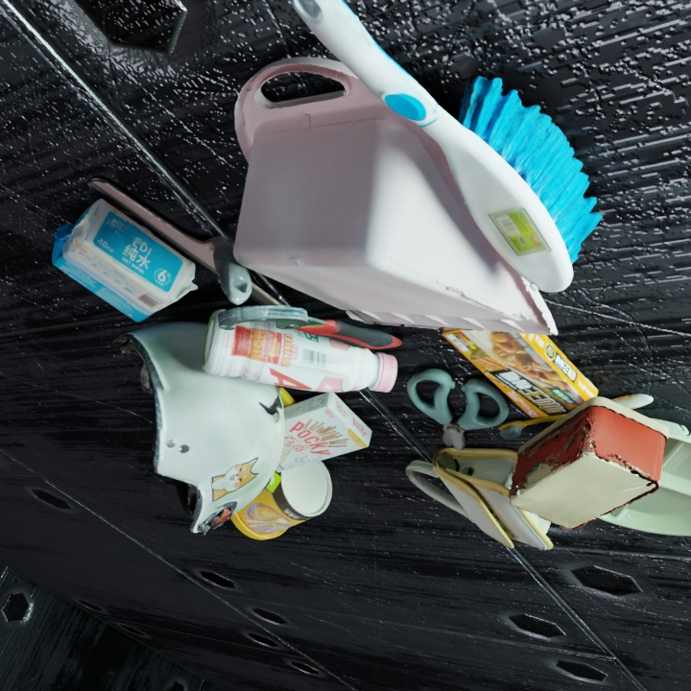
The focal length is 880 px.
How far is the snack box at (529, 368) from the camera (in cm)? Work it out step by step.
Edge pixels: (441, 333), (598, 394)
Real size ≈ 16.0 cm
Size in pixels = √((598 − 441)² + (394 − 333)²) = 168 px
Depth = focal length × real size / size in pixels = 880 × 16.0 / 168 = 83.8 cm
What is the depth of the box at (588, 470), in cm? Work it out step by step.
Edge pixels: (511, 501), (664, 427)
Real size ≈ 16.8 cm
Size in pixels = √((664 − 511)² + (501 − 427)²) = 170 px
Depth = focal length × real size / size in pixels = 880 × 16.8 / 170 = 87.0 cm
